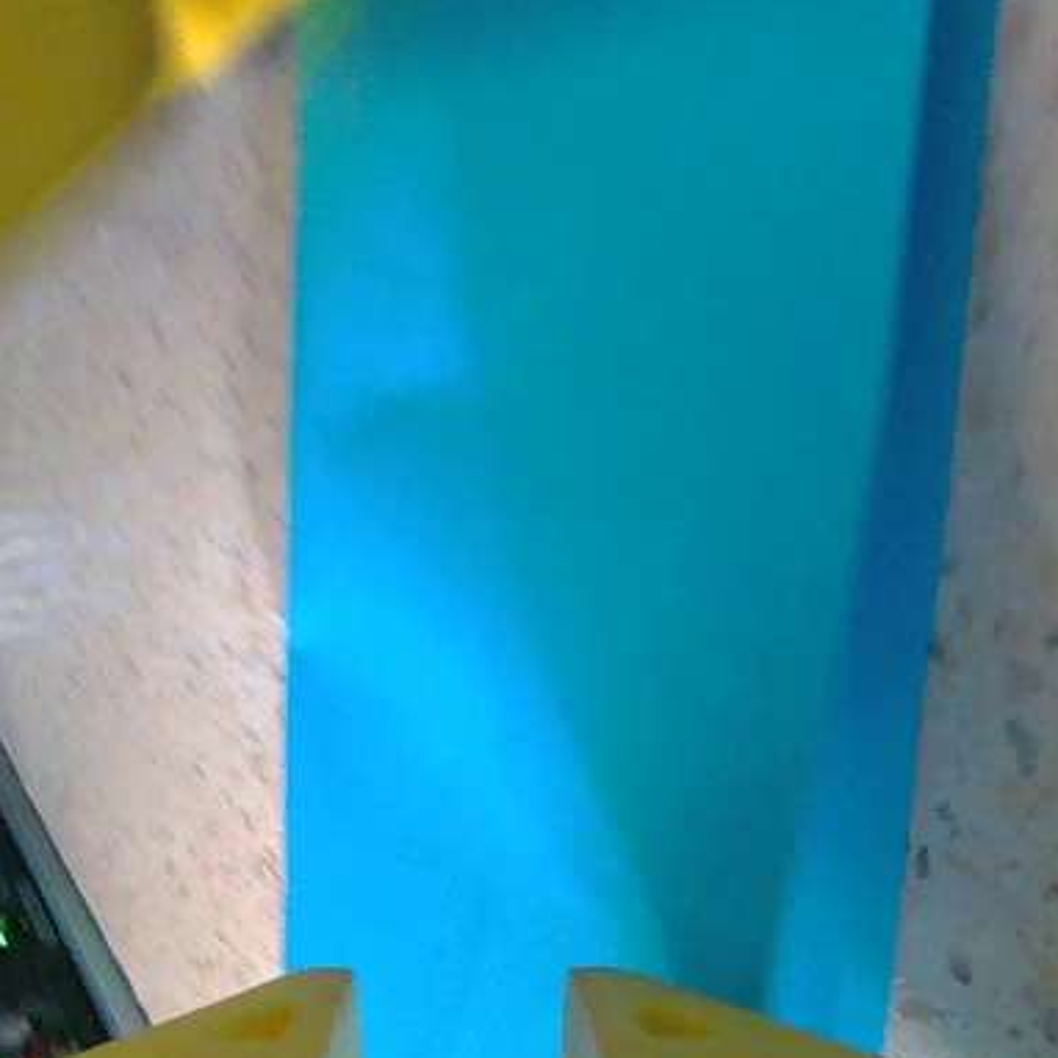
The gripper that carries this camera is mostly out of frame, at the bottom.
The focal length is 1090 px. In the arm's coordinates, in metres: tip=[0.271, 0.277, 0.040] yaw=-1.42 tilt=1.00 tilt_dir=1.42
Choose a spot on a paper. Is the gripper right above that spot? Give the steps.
Paper: at (607, 502)
Spot straight below the gripper: (691, 933)
Gap right in the picture ≈ -0.014 m
Gap up in the picture ≈ 0.042 m
Picture right, in the arm's axes = (cos(yaw), sin(yaw)) = (cos(-1.42), sin(-1.42)) = (0.150, -0.989)
Picture up, in the arm's axes = (-sin(yaw), cos(yaw)) = (0.989, 0.150)
Move = gap right × picture right + gap up × picture up = -0.014 × (0.150, -0.989) + 0.042 × (0.989, 0.150) = (0.039, 0.020) m
Target = tip + move = (0.271, 0.277) + (0.039, 0.020) = (0.310, 0.297) m
Length of the move = √(0.039² + 0.020²) = 0.044 m
Lined up (within 0.02 m)? 0.044 ≥ 0.02, so no
